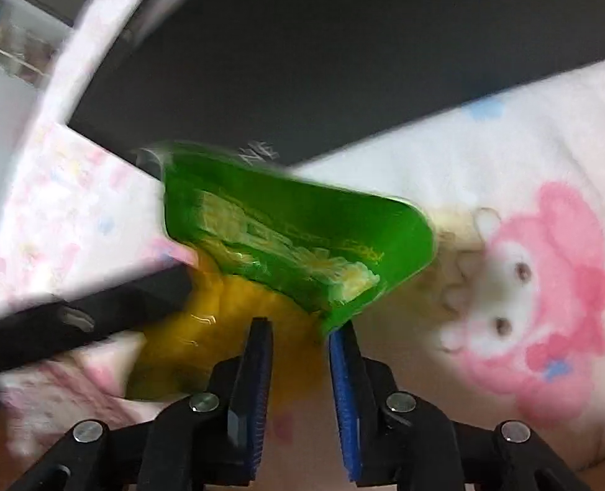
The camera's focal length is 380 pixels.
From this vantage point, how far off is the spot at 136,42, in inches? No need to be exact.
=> roughly 5in
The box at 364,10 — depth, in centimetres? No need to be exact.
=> roughly 12cm
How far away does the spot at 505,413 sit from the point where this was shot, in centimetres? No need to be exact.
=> roughly 10cm
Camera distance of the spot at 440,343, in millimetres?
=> roughly 117mm
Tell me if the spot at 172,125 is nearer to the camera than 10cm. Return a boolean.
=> false
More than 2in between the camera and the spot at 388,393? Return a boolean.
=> true
